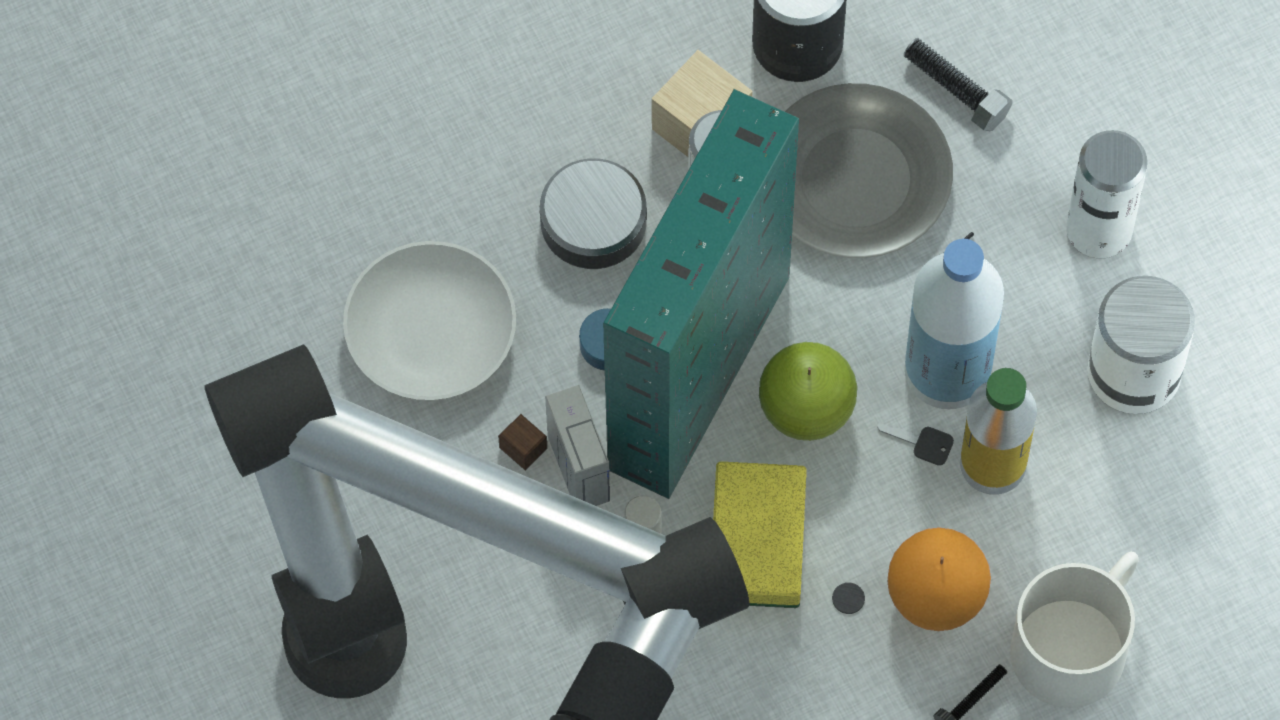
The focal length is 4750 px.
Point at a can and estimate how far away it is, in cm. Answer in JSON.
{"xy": [593, 213], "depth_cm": 376.1}
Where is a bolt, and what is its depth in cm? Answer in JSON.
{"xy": [972, 696], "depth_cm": 362.4}
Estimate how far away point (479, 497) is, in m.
3.423
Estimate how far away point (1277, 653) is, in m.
3.653
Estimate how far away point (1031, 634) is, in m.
3.655
